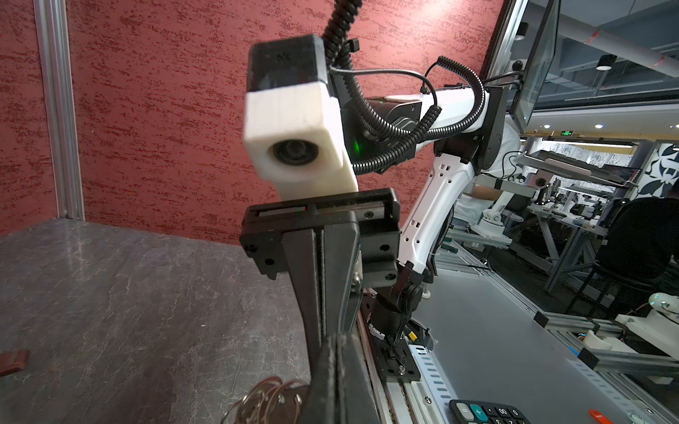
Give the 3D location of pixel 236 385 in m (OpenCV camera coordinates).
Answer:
(-0.134, 0.220, 0.320)

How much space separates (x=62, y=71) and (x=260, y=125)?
790 millimetres

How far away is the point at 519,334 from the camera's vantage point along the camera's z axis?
565 mm

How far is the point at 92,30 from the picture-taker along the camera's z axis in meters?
0.532

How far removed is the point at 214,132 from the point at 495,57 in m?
0.763

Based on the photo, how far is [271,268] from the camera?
0.550ft

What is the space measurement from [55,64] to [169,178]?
30.1 centimetres

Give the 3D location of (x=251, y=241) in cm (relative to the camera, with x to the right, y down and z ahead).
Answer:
(-5.0, 1.7, 14.2)

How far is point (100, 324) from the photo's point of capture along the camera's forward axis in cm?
35.3

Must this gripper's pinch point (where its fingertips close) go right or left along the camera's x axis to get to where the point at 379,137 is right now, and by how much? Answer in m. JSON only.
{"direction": "right", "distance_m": 0.040}

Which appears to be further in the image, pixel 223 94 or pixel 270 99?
pixel 223 94

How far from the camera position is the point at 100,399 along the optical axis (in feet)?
0.893

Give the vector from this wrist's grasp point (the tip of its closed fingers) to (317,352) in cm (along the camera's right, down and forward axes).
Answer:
(-0.8, 0.9, 1.4)

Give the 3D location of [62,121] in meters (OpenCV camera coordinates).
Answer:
(-0.642, -0.194, 0.557)

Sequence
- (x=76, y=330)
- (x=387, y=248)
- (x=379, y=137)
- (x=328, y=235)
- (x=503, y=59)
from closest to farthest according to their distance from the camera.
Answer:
(x=328, y=235)
(x=387, y=248)
(x=379, y=137)
(x=76, y=330)
(x=503, y=59)

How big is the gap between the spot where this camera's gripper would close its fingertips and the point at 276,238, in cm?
6.9

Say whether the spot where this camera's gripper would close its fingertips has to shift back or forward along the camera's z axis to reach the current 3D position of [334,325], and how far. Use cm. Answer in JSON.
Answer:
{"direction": "forward", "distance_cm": 1.8}

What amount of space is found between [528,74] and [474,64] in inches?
7.85

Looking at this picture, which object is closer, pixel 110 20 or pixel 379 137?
pixel 379 137

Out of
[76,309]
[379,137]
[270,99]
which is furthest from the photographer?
[76,309]

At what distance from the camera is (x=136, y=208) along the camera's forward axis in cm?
65.4

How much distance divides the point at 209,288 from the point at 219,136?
1.196ft

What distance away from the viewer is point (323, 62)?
9.0 centimetres

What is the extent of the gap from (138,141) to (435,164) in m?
0.709

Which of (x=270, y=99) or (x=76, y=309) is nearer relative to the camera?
(x=270, y=99)

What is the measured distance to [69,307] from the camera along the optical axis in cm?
36.7

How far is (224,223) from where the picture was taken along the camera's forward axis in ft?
2.274
